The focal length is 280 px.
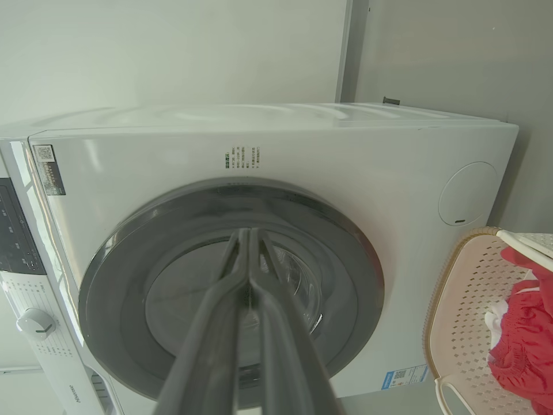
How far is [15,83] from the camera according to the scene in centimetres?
80.6

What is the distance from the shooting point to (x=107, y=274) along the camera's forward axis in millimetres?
384

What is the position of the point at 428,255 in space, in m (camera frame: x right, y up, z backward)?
(0.266, -0.085, -0.502)

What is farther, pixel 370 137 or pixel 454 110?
pixel 454 110

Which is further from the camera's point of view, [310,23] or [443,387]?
[310,23]

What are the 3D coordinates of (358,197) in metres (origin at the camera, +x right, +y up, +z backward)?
(0.123, 0.014, -0.435)

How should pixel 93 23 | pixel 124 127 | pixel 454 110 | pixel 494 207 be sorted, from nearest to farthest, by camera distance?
pixel 124 127
pixel 494 207
pixel 454 110
pixel 93 23

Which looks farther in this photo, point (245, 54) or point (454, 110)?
point (245, 54)

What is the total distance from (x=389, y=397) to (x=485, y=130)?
2.938ft

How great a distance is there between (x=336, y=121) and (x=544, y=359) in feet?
1.426

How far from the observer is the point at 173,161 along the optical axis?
37.1 cm

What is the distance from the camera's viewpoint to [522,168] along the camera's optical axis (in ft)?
1.540

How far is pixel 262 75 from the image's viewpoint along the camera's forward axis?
938 millimetres

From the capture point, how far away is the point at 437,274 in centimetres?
52.4

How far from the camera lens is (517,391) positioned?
15.92 inches

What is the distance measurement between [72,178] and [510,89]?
27.01 inches

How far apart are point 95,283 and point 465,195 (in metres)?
0.580

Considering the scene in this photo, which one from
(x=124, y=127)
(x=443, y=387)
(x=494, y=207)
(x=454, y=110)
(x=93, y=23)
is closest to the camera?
(x=124, y=127)

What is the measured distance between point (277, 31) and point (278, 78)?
12.8cm

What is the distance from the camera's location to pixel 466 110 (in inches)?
22.86

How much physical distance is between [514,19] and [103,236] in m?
0.724

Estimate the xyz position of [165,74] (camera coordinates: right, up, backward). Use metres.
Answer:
(-0.339, 0.405, -0.882)

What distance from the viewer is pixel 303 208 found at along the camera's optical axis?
401mm
